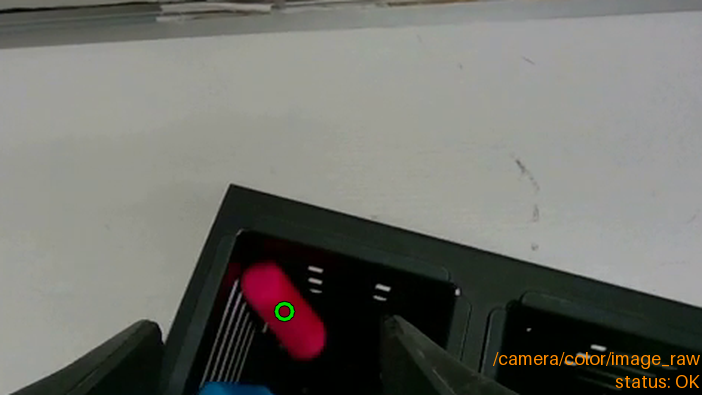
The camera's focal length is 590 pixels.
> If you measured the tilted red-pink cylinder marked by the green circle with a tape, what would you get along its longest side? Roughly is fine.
0.04 meters
